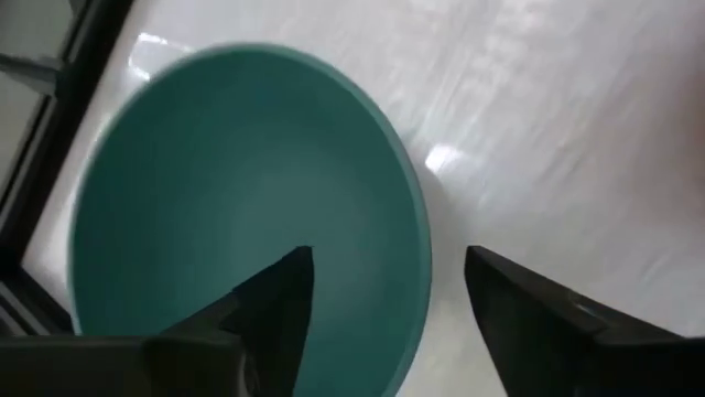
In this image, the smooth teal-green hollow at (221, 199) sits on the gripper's left.
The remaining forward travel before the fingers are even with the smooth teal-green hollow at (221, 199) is four inches.
